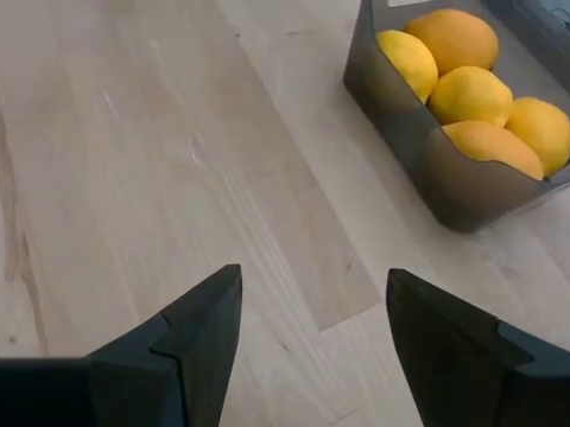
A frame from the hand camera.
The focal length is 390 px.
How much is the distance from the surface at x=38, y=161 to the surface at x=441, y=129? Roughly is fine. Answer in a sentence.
I'd say 260 mm.
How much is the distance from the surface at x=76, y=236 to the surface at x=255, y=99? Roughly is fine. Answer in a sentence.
I'd say 167 mm.
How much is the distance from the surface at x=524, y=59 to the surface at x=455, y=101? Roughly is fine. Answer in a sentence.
I'd say 185 mm.
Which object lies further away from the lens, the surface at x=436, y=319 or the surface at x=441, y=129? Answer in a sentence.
The surface at x=441, y=129 is further.
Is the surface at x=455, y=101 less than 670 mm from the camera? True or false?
True
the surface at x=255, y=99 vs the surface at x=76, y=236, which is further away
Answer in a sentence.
The farther one is the surface at x=255, y=99.
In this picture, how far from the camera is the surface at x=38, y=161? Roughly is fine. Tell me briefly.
Estimated at 249 mm.
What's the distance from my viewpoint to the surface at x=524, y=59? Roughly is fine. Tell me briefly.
Roughly 399 mm from the viewpoint.
